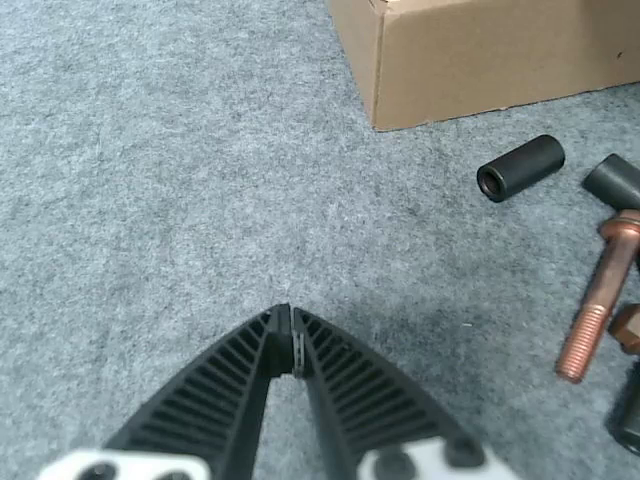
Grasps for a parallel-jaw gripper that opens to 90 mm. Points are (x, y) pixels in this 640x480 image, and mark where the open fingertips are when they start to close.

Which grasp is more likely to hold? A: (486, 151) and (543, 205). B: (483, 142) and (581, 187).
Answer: A

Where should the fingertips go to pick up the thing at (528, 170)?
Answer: [[452, 201], [579, 148]]

